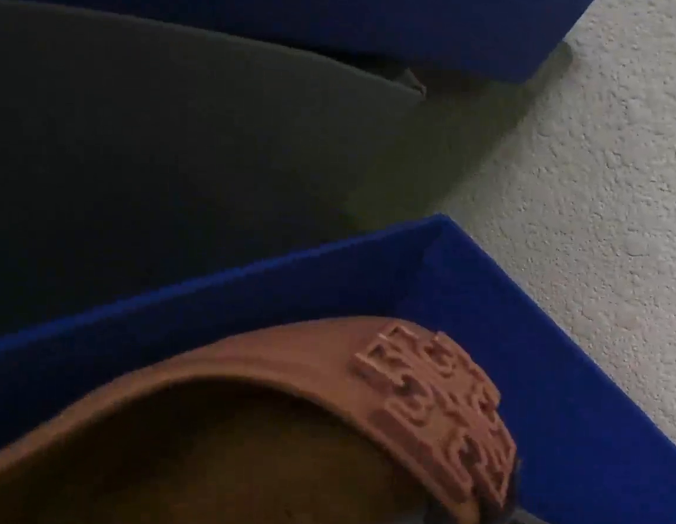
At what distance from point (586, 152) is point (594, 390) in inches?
3.92

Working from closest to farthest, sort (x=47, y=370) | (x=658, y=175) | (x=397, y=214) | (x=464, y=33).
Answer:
1. (x=47, y=370)
2. (x=464, y=33)
3. (x=658, y=175)
4. (x=397, y=214)

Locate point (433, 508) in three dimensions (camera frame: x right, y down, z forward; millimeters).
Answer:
(16, 43, 96)

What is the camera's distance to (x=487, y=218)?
0.234 meters

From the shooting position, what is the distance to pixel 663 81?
0.581 feet

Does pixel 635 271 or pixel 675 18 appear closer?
pixel 675 18

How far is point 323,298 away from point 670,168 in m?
0.131

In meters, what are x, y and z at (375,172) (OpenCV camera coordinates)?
(0.016, -0.041, 0.265)

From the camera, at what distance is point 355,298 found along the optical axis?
0.146 meters

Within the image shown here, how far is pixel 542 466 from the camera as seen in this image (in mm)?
150

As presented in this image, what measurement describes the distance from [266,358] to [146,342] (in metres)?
0.020

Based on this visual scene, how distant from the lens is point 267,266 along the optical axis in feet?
0.382

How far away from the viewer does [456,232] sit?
0.153 metres

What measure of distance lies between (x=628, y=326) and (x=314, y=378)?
152 mm

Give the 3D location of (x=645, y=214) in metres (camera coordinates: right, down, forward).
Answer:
(0.107, -0.020, 0.190)

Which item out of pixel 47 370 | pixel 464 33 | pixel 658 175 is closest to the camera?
pixel 47 370

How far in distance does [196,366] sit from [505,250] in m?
0.166

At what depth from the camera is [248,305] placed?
0.387 feet

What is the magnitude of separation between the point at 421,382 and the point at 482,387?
0.022 meters

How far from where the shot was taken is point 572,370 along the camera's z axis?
14.0cm

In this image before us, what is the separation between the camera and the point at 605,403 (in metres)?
0.136

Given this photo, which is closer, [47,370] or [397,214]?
[47,370]

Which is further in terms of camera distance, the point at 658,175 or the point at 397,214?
the point at 397,214
